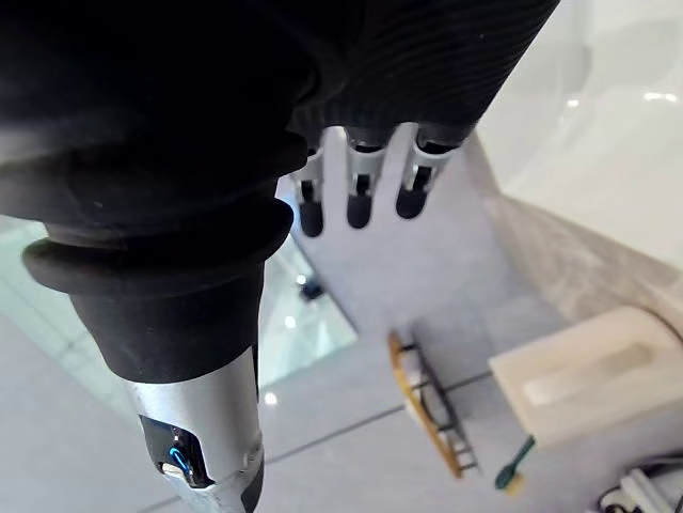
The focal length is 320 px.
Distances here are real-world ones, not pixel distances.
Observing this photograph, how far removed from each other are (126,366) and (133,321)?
1.4cm

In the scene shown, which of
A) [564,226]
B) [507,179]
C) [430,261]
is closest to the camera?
[564,226]

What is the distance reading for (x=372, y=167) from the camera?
0.134 m

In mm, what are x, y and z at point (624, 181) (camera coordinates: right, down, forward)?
(227, -72, 252)

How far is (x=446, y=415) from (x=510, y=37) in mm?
638

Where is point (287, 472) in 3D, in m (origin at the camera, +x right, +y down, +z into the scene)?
(-0.121, 0.525, 0.855)

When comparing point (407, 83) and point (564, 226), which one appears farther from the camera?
point (564, 226)

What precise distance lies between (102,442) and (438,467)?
849mm

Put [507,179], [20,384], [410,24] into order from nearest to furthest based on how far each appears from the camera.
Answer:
1. [410,24]
2. [507,179]
3. [20,384]

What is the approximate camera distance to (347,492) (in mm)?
871

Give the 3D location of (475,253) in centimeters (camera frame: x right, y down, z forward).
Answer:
(25.6, -3.3, 58.6)

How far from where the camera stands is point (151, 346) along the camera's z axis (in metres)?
0.065

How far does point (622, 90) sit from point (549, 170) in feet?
0.313

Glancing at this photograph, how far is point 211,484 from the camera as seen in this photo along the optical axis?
89 mm

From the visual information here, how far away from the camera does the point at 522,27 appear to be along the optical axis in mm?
61

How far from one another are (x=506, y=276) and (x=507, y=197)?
9.76 inches

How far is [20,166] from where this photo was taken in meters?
0.040

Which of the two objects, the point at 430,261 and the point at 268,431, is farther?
the point at 268,431

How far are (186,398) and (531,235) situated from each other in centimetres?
40.5

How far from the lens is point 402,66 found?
0.067 metres

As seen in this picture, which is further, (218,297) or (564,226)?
(564,226)

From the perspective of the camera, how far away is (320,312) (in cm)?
65.2

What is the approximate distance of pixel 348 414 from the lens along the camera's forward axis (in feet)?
2.486
